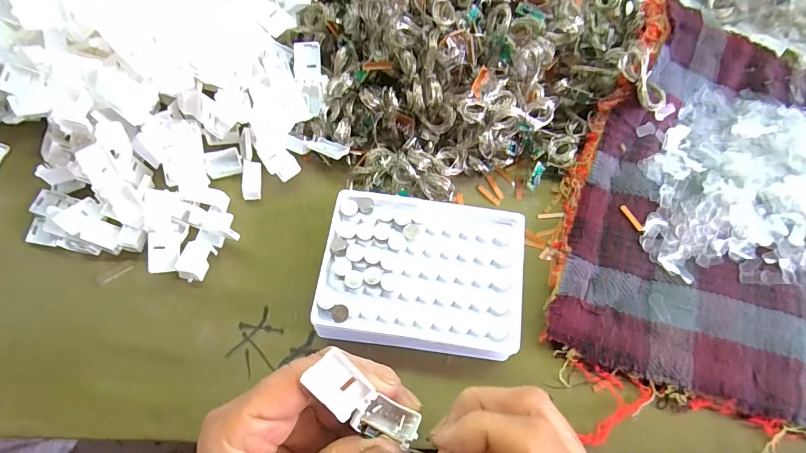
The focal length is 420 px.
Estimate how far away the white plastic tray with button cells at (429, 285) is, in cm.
28.9
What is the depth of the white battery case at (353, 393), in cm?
18.3
